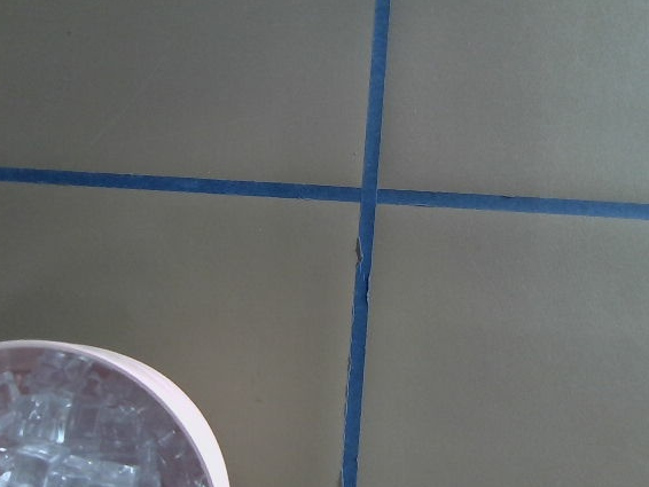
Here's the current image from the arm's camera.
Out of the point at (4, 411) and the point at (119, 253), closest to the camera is the point at (4, 411).
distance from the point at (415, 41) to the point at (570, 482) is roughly 11.9 inches
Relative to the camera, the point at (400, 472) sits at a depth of 13.5 inches.
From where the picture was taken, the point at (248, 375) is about 14.0 inches away.
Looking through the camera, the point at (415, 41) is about 13.9 inches away.
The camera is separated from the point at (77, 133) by 14.7 inches.
